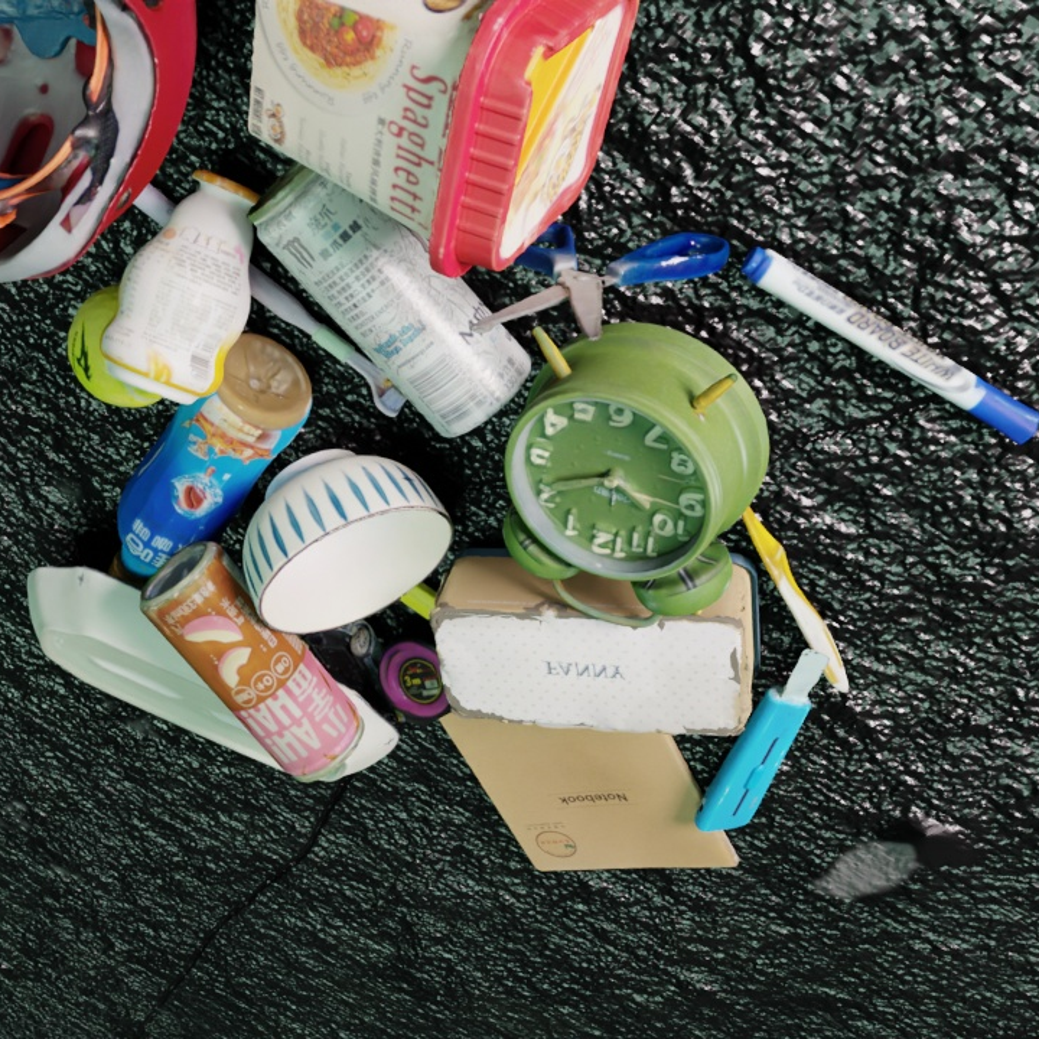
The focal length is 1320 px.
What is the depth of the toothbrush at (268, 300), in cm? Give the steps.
Opposite edges: (142, 191), (403, 407)
Real size across the line of sight: about 17.4 cm
Size in pixels = sqrt((403 - 142)^2 + (407 - 191)^2) = 339 px
Distance from the camera = focal length * real size / size in pixels = 1320 * 17.4 / 339 = 67.8 cm
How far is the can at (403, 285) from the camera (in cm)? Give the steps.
Opposite edges: (282, 176), (500, 409)
Real size across the line of sight: about 15.2 cm
Size in pixels = sqrt((500 - 282)^2 + (409 - 176)^2) = 319 px
Distance from the camera = focal length * real size / size in pixels = 1320 * 15.2 / 319 = 62.9 cm
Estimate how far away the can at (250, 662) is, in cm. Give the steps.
Opposite edges: (164, 565), (344, 769)
Real size across the line of sight: about 15.7 cm
Size in pixels = sqrt((344 - 164)^2 + (769 - 565)^2) = 272 px
Distance from the camera = focal length * real size / size in pixels = 1320 * 15.7 / 272 = 76.2 cm
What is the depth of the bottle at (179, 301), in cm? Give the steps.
Opposite edges: (228, 178), (148, 391)
Real size across the line of sight: about 11.1 cm
Size in pixels = sqrt((228 - 148)^2 + (391 - 178)^2) = 228 px
Distance from the camera = focal length * real size / size in pixels = 1320 * 11.1 / 228 = 64.3 cm
